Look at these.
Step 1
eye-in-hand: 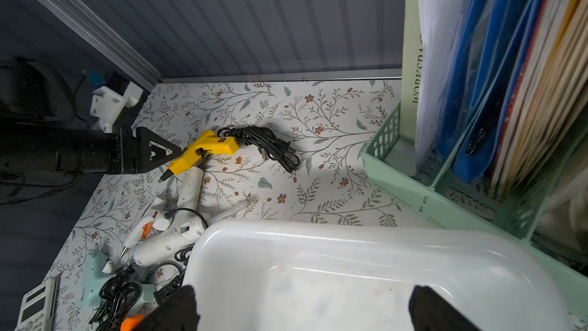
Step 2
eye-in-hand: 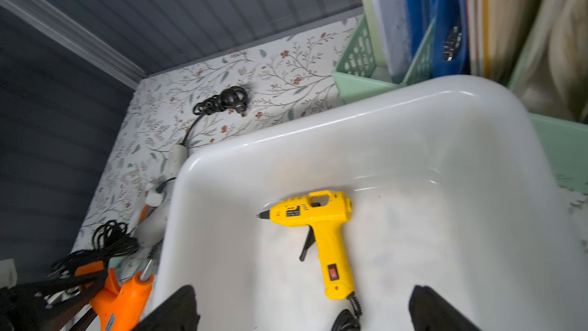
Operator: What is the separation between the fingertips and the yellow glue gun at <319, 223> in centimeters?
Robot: Roughly 17.5 centimetres.
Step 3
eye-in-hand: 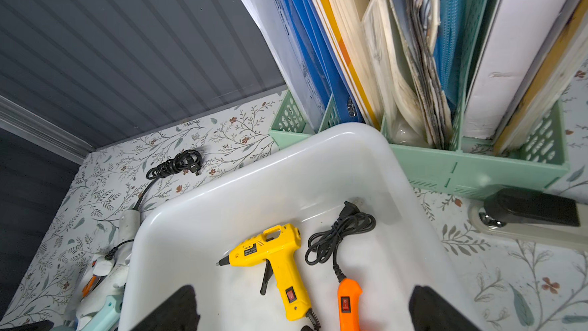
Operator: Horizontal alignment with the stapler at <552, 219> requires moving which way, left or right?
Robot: Right.
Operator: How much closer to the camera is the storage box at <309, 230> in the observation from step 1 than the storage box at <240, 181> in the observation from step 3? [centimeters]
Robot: 5.1 centimetres.
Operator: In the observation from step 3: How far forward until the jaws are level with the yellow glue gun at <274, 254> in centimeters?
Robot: Roughly 16.5 centimetres.
